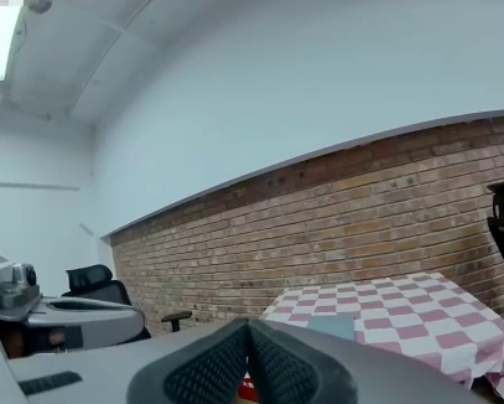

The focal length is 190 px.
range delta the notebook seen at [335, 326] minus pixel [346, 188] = -0.42 m
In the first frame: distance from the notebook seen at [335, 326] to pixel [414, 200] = 0.71 m
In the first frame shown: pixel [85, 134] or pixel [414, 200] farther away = pixel [85, 134]
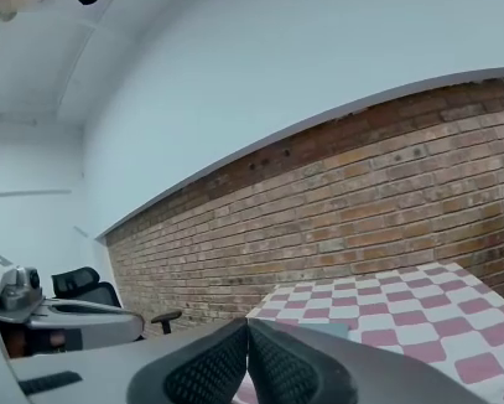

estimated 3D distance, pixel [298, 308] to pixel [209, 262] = 0.69 m
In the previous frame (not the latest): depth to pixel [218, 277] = 1.24 m
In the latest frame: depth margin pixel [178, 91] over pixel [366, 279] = 0.43 m
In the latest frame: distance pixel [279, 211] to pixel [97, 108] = 2.68 m
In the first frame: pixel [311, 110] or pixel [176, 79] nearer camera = pixel [311, 110]
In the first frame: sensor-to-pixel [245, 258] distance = 1.15 m
